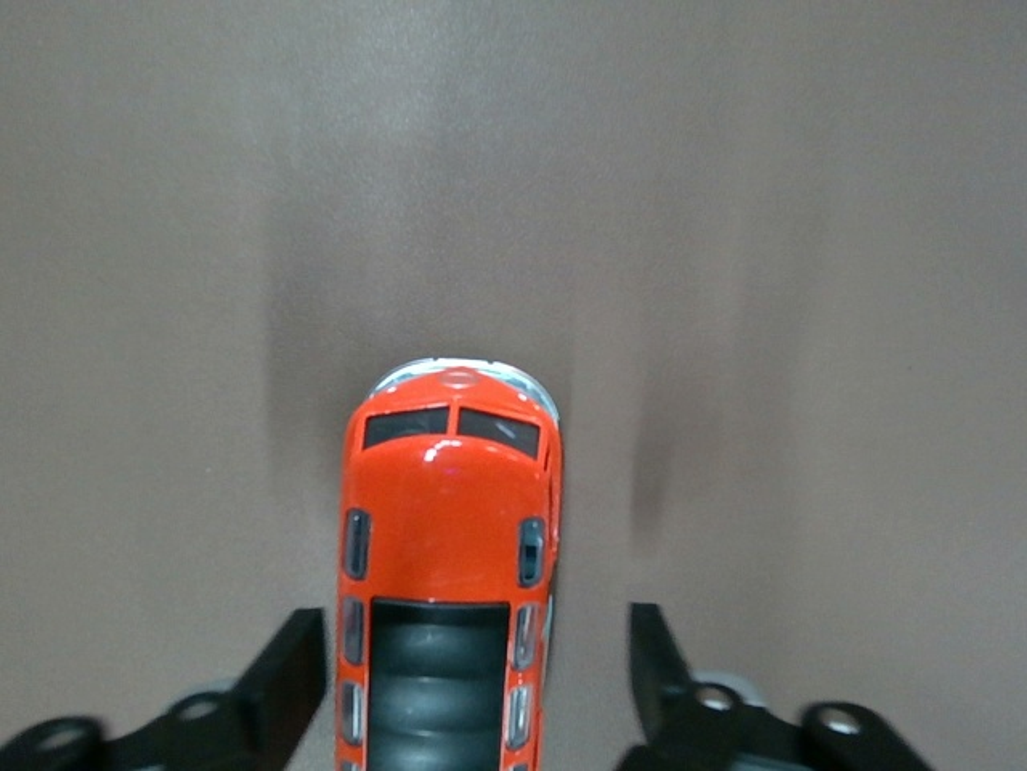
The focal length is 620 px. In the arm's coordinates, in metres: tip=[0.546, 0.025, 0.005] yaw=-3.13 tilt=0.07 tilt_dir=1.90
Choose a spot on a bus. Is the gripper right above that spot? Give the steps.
Bus: pixel (472, 641)
Where the gripper would land: (479, 627)
Offset right in the picture ~ 0.001 m
Offset up in the picture ~ 0.019 m, after correcting for the viewing angle (in raw pixels, the point is below the landing spot)
Picture right, in the arm's axes = (cos(yaw), sin(yaw)) = (cos(-3.13), sin(-3.13)) = (-1.000, -0.012)
Picture up, in the arm's axes = (-sin(yaw), cos(yaw)) = (0.012, -1.000)
Move = offset right * picture right + offset up * picture up = 0.001 * (-1.000, -0.012) + 0.019 * (0.012, -1.000) = (-0.001, -0.019) m
New position = tip + move = (0.546, 0.025) + (-0.001, -0.019) = (0.545, 0.006) m
Length of the move = sqrt((-0.001)**2 + (-0.019)**2) = 0.019 m
Lined up (within 0.02 m)? 0.019 < 0.02, so yes
